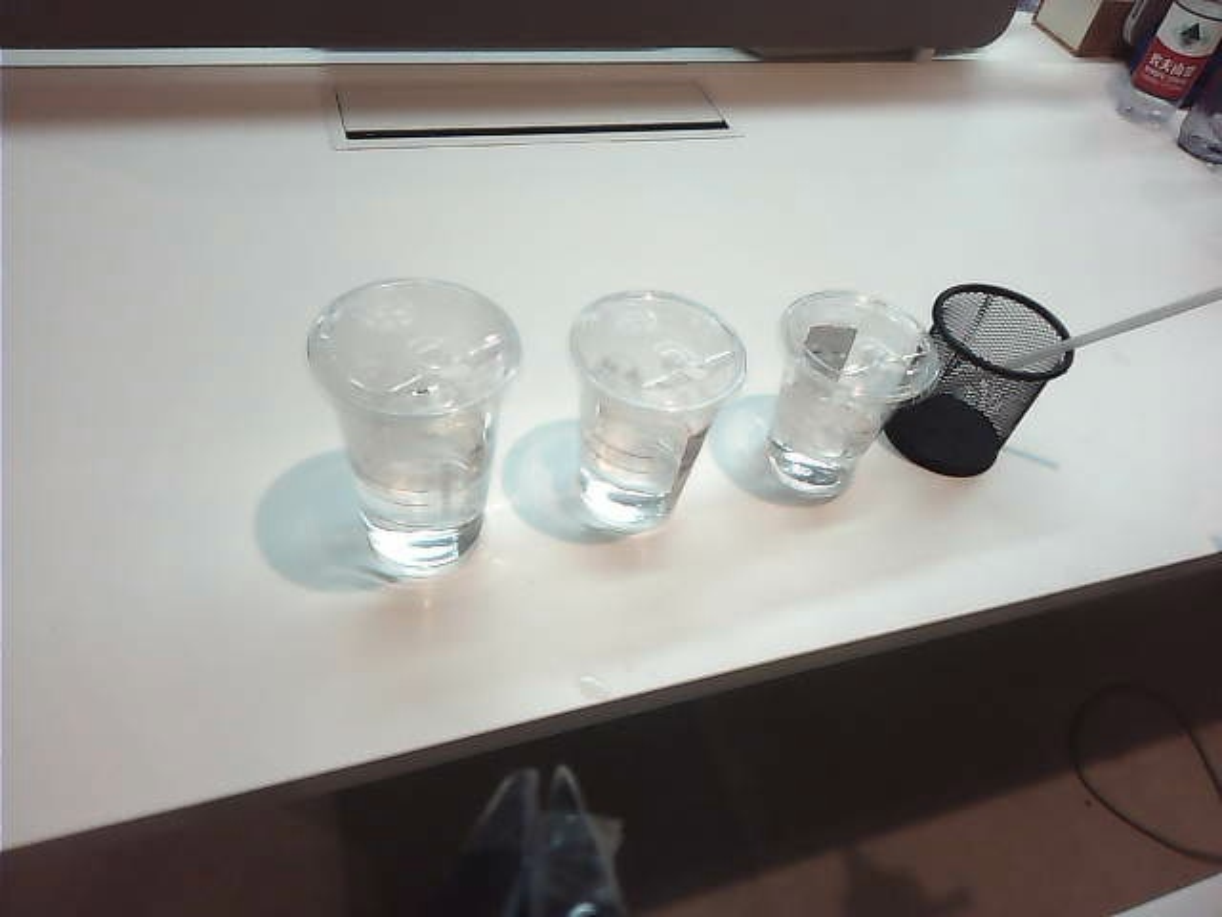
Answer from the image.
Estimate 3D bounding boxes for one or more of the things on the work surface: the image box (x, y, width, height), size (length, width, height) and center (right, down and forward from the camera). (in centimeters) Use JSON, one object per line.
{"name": "clear plastic cup", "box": [307, 279, 214, 296], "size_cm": [9.1, 7.9, 14.9], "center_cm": [-9.9, -0.5, 45.7]}
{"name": "clear plastic cup", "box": [571, 290, 176, 241], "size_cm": [9.0, 7.8, 12.6], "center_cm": [1.8, -1.8, 50.4]}

